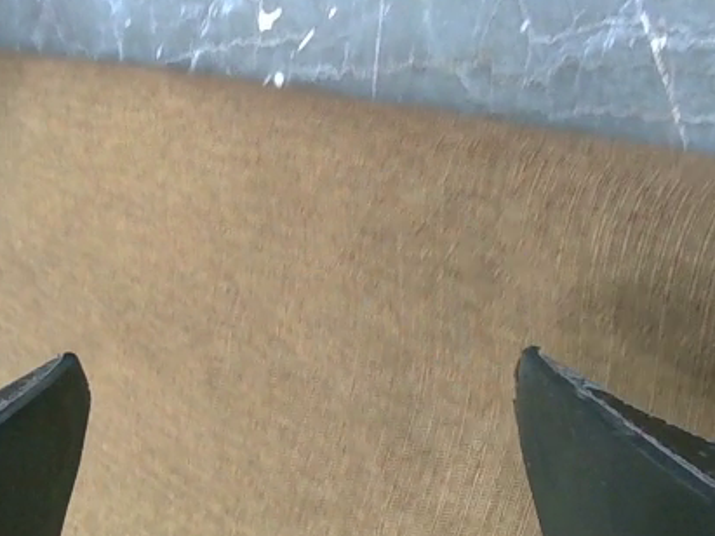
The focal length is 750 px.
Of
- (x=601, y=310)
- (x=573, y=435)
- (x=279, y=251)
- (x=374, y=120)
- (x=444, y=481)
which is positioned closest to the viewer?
(x=573, y=435)

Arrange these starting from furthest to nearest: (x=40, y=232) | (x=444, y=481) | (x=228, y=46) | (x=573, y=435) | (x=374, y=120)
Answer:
(x=40, y=232) → (x=228, y=46) → (x=374, y=120) → (x=444, y=481) → (x=573, y=435)

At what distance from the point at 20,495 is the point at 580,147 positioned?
0.150 metres

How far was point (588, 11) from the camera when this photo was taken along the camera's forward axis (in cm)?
19.4

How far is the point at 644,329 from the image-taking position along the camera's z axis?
0.180m

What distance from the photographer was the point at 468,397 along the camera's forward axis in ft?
0.677

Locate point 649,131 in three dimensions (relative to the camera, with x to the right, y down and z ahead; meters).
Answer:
(0.068, -0.032, 0.183)

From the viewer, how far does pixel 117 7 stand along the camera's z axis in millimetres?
330

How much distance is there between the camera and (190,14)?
29.7cm

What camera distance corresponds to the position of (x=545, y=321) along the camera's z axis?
19.5cm

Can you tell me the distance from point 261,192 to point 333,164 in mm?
33

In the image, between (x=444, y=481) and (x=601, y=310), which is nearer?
(x=601, y=310)

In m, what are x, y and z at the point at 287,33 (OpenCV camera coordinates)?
(-0.025, -0.081, 0.261)

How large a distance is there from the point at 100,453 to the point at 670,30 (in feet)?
0.858

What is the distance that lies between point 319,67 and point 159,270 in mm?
104

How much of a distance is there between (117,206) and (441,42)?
0.164 meters

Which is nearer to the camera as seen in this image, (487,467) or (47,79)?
(487,467)

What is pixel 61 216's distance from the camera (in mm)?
346

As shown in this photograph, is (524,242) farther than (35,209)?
No

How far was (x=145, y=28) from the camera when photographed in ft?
1.038

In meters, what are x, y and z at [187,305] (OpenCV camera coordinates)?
(-0.065, 0.014, 0.283)

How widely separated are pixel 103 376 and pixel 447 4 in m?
0.204

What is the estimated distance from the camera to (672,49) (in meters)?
0.181
